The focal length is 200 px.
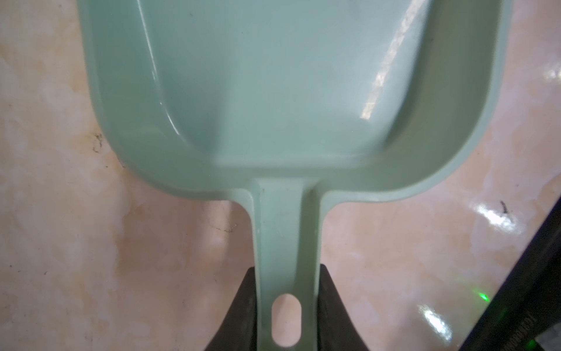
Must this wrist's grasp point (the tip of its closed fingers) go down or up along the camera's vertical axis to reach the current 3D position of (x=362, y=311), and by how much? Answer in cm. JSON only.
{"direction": "down", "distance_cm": 3.5}

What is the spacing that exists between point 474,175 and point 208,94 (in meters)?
0.139

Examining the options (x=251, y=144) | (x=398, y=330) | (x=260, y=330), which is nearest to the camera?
(x=260, y=330)

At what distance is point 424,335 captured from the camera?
0.129m

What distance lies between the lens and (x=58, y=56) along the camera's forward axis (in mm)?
94

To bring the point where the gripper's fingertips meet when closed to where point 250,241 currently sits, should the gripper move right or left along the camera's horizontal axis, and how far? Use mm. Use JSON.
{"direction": "left", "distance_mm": 18}

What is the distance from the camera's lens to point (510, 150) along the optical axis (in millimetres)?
97

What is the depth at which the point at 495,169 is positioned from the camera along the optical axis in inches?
3.92

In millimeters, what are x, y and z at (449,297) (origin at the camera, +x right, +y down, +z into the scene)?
(102, 74, 120)

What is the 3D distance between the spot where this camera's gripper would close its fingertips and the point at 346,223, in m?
0.046

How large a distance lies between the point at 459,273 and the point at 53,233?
0.247 metres

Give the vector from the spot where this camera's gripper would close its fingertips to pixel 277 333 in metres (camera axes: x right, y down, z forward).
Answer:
(-0.003, 0.053, 0.038)

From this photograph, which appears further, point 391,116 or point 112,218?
point 112,218

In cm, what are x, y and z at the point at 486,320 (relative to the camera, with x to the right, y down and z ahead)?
(12.4, 8.7, 11.9)

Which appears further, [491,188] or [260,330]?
[491,188]

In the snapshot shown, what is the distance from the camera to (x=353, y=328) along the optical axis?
61mm

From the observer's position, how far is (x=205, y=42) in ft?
0.294

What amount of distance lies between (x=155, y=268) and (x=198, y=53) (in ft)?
0.396

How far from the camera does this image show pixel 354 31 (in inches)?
3.39

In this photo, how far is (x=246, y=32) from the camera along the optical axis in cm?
8.8

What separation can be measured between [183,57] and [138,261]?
11.6 centimetres

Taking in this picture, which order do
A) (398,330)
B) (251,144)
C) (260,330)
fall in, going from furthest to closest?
(398,330)
(251,144)
(260,330)

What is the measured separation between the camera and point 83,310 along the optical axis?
13.5cm

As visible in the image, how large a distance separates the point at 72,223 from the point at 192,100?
0.105m

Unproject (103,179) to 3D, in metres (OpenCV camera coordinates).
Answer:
(-0.100, 0.006, 0.110)

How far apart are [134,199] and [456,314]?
208mm

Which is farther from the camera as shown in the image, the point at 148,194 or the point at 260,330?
the point at 148,194
